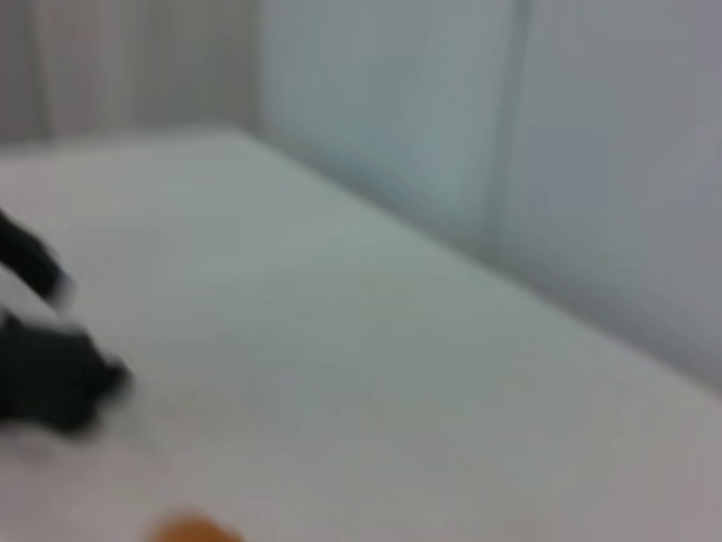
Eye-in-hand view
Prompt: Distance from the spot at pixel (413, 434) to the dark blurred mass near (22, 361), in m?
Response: about 0.221 metres

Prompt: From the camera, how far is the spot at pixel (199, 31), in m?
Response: about 1.155 metres

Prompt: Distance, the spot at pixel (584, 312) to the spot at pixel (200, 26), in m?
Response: about 0.765 metres

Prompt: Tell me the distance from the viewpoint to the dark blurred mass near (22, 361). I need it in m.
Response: about 0.437 metres

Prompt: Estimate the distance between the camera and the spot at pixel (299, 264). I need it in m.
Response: about 0.645 metres

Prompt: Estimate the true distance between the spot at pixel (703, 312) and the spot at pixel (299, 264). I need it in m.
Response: about 0.304 metres

